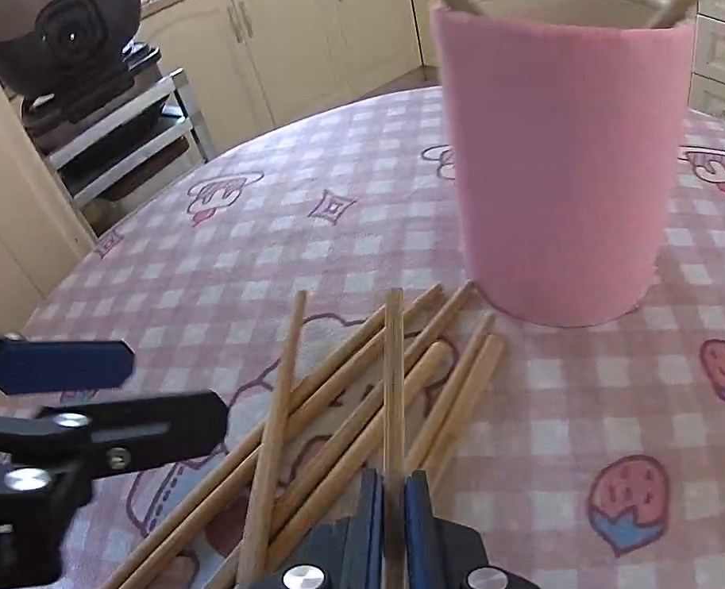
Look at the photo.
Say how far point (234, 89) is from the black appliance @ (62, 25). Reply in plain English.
It's about 98.4 centimeters.

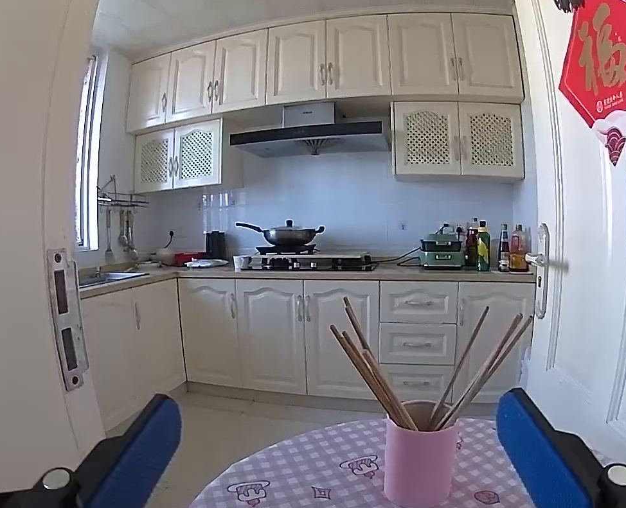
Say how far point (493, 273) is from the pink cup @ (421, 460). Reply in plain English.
It's about 173.3 centimeters.

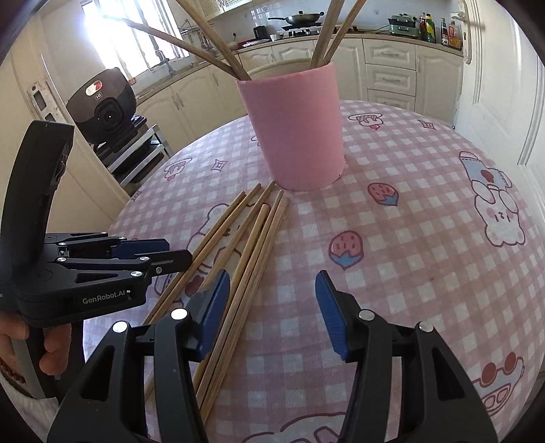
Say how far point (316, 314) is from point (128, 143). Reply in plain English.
It's about 91.2 centimeters.

